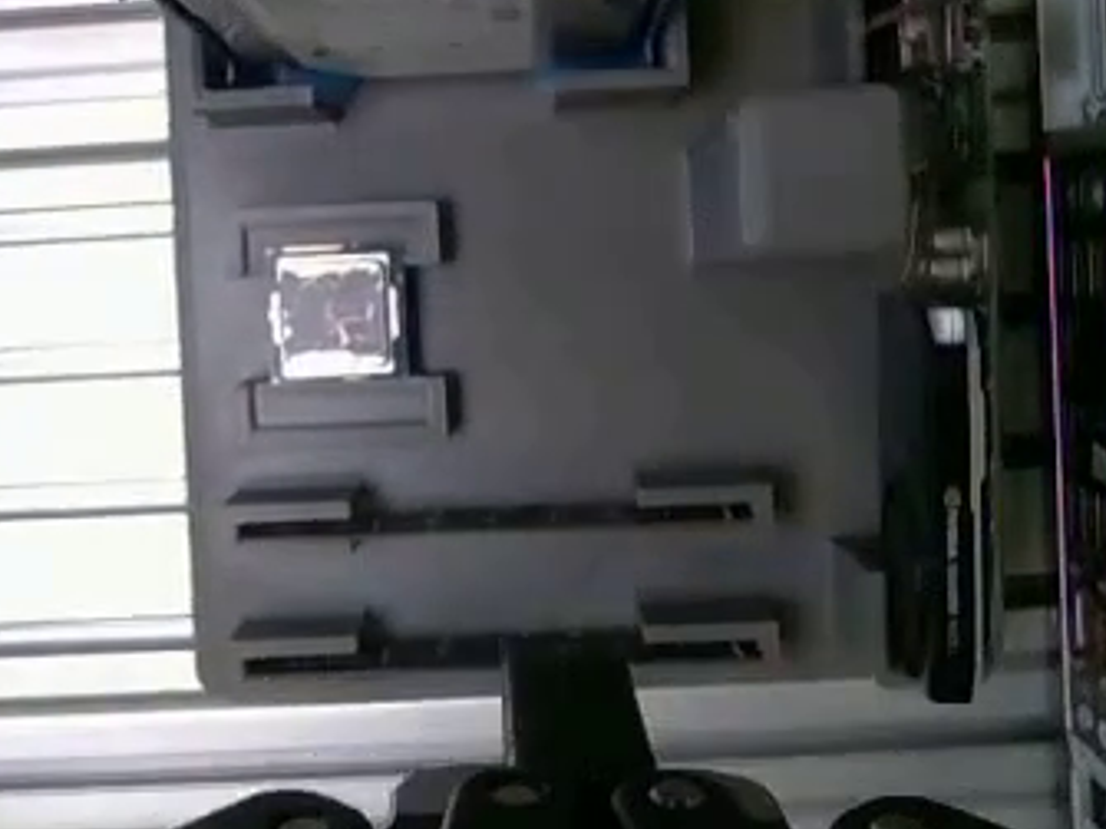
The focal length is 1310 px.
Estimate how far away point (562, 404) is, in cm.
35.6
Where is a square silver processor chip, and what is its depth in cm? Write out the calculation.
Pixel: (331, 298)
Edges: (268, 317), (400, 312)
Apparent size = √((400 - 268)² + (317 - 312)²) = 132 px
Physical size ≈ 3.5 cm
Distance = focal length · physical size / apparent size = 1310 · 3.5 / 132 = 34.7 cm
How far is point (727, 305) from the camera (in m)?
0.35
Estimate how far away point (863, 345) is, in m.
0.35
